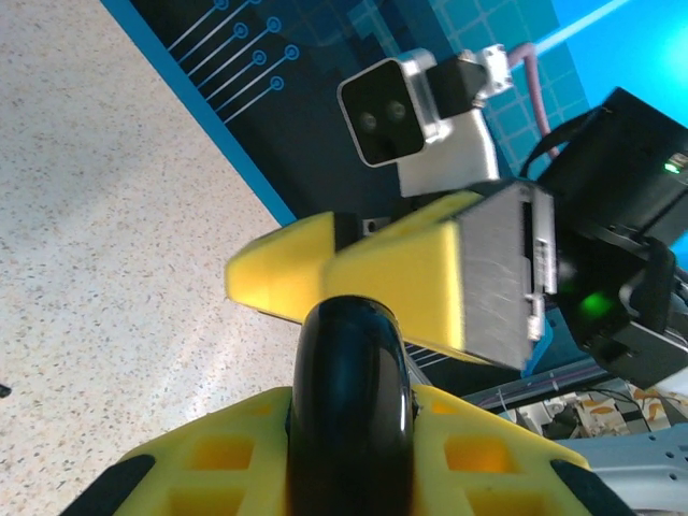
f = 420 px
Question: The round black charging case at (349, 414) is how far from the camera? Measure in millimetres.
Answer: 63mm

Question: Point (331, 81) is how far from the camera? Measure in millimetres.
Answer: 530mm

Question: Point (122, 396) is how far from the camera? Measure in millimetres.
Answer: 291mm

